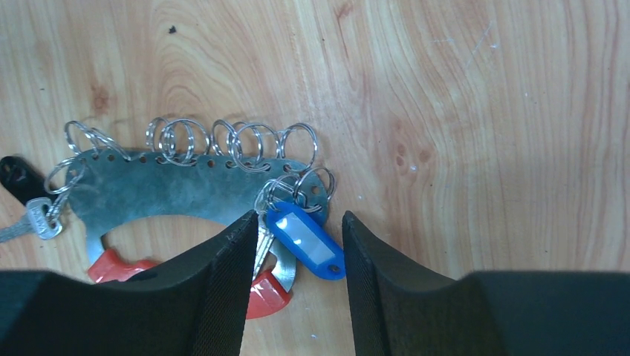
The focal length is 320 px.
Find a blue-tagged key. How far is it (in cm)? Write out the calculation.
Location: (300, 233)
Endpoints: (294, 254), (321, 227)
Apparent span = sqrt((321 - 294)**2 + (254 - 227)**2) = 38 px
Actual span ~ 1.8 cm
Depth = focal length * actual span / apparent span = 320 * 1.8 / 38 = 15.2 cm
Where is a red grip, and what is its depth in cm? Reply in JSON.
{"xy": [108, 270], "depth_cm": 17.8}
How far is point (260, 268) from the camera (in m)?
0.16
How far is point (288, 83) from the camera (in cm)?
15.7
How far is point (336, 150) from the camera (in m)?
0.15
